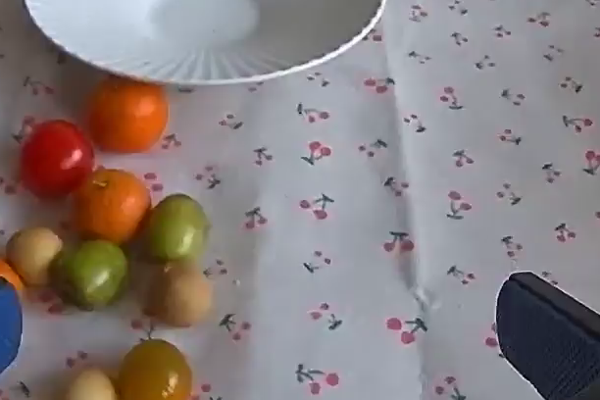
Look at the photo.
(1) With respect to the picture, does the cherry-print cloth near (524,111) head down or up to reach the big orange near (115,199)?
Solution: Down.
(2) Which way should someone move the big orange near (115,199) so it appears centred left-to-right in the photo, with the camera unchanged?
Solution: Right.
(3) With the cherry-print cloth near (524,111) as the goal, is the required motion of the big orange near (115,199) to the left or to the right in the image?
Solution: Right.
